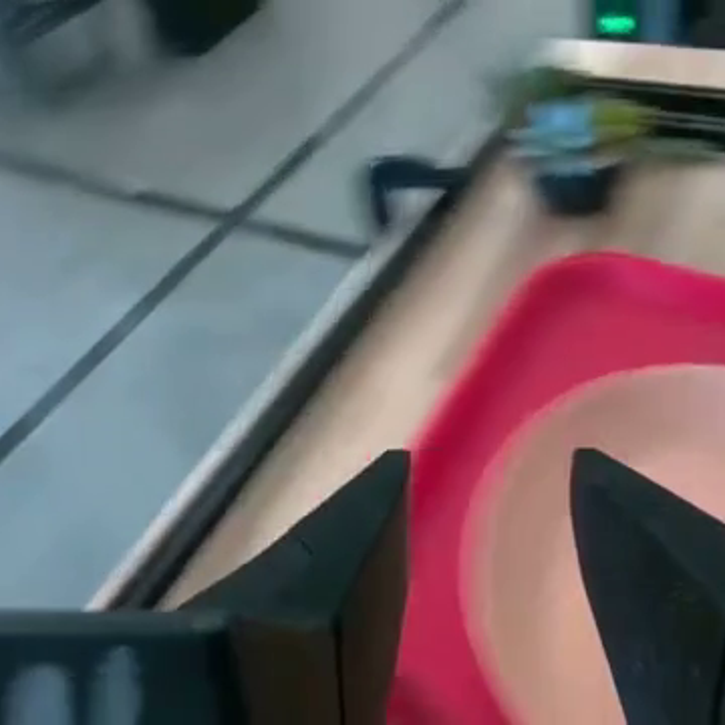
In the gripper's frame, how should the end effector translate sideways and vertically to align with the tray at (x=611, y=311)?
The in-plane displacement from the gripper axis to the tray at (x=611, y=311) amounts to 11.7cm right and 7.0cm down.
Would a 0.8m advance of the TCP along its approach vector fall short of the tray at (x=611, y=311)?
No
